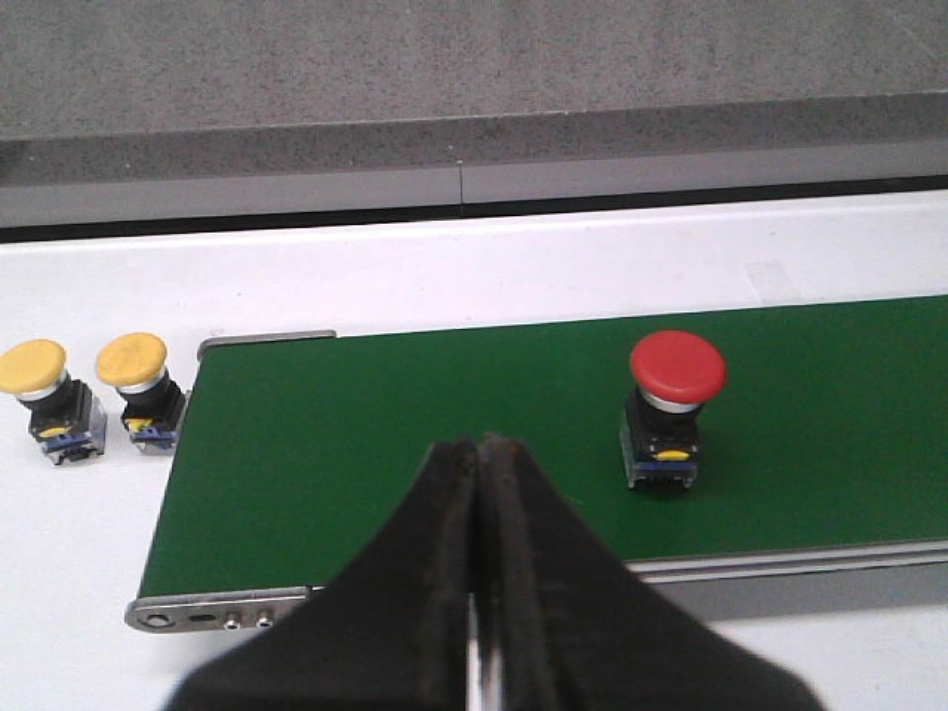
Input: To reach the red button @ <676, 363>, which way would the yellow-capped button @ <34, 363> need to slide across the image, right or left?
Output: right
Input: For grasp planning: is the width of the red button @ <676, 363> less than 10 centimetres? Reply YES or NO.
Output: YES
